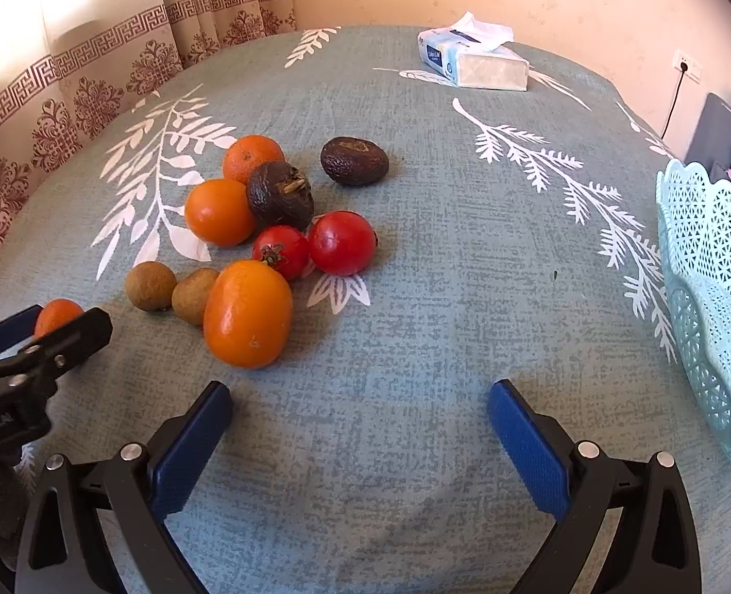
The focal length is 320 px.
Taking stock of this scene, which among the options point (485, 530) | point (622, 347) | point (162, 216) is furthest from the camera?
point (162, 216)

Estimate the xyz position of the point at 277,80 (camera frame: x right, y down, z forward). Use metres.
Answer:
(-0.103, -0.260, 0.305)

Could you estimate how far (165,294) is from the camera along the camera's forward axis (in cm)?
13.1

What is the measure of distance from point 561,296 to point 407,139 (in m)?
0.15

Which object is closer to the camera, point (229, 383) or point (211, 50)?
point (229, 383)

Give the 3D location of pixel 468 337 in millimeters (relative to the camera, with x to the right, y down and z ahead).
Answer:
(42, 16, 124)

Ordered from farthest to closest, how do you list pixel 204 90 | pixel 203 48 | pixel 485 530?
pixel 203 48 > pixel 204 90 > pixel 485 530

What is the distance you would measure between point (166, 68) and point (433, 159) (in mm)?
590

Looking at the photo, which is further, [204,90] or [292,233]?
[204,90]

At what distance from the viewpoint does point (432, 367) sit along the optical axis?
0.12 meters

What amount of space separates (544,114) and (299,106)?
240 mm

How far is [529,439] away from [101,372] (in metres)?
0.18

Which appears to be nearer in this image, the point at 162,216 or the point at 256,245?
the point at 256,245

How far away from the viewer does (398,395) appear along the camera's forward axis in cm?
11.1

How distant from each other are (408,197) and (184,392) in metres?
0.15

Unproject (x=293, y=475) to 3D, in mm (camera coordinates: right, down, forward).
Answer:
(-24, 61, 94)

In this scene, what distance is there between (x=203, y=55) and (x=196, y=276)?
658 mm

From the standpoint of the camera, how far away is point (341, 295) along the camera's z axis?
0.14 meters

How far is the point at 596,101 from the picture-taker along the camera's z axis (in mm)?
278

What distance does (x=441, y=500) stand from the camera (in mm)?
87

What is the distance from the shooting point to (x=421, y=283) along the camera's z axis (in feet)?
0.46

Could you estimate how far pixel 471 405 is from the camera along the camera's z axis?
0.351 feet

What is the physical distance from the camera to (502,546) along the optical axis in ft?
0.24
